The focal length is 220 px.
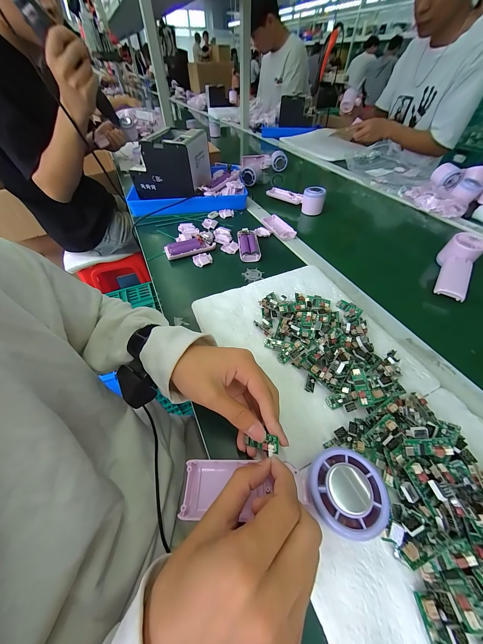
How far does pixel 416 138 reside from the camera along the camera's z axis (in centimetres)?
85.2

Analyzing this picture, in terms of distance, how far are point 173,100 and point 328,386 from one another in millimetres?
2780

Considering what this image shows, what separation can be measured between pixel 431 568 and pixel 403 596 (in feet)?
0.10

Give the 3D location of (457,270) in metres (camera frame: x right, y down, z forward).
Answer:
(0.393, -0.095, 0.396)

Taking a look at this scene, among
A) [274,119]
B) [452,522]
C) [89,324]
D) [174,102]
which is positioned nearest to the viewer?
[452,522]

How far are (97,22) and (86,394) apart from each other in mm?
2797

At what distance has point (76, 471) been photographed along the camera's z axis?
0.20 meters

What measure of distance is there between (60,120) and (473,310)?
1183 mm

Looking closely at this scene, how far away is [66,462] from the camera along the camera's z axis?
193 mm

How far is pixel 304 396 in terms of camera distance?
26.6 centimetres

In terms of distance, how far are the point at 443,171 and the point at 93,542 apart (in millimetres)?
1048

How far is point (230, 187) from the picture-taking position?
57.6 centimetres

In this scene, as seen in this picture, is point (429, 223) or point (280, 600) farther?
point (429, 223)

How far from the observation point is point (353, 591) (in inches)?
6.84

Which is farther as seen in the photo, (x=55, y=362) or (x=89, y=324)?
(x=89, y=324)

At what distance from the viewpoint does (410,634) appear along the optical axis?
162mm

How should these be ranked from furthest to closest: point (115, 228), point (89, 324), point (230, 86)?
point (230, 86) > point (115, 228) > point (89, 324)

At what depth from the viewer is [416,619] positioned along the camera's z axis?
0.17m

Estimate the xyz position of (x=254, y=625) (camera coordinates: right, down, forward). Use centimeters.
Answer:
(0.7, 15.3, 11.4)

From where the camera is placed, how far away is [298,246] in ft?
1.61

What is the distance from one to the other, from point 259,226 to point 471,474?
0.52 metres

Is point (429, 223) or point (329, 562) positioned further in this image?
point (429, 223)

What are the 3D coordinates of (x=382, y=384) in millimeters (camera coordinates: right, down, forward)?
(156, 68, 243)
